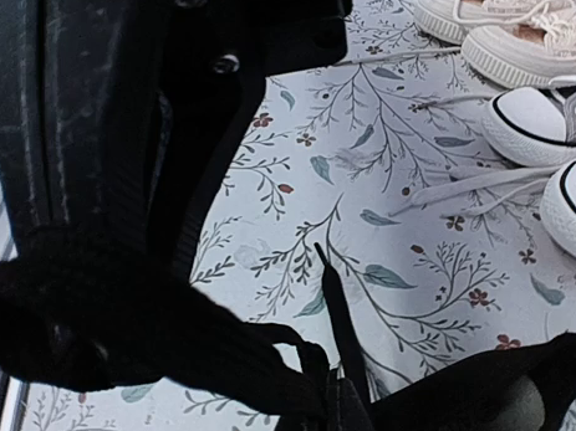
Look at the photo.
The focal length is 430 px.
Input: The shoe at pixel (x=448, y=10): lateral and vertical shift needed to align the TCP?
Output: Right 5.5 inches / up 2.9 inches
Input: Along the viewing direction, how far away is the shoe at pixel (x=448, y=10)?
Output: 16.3 inches
